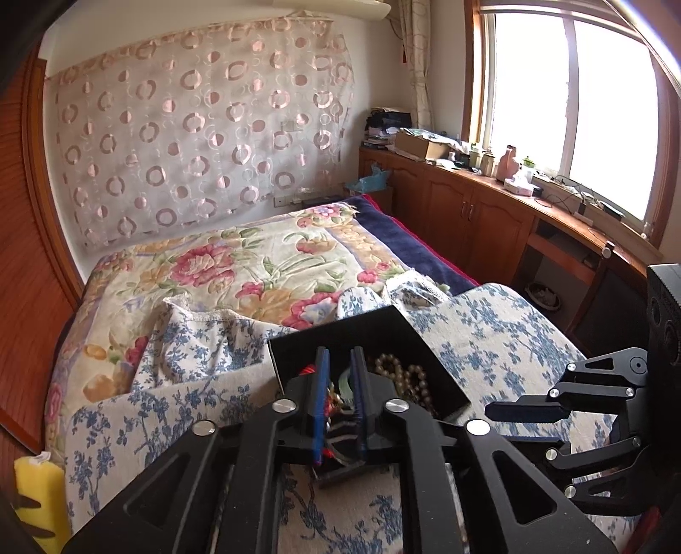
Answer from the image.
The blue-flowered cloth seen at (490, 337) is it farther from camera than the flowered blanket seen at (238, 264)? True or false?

false

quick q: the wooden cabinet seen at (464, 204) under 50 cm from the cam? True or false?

false

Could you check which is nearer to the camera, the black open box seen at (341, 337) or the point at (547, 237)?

the black open box seen at (341, 337)

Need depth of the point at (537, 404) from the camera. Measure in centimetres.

11.7 cm

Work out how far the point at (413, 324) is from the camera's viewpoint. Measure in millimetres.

312 mm

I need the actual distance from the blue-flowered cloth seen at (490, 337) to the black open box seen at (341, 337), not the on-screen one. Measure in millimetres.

200 mm

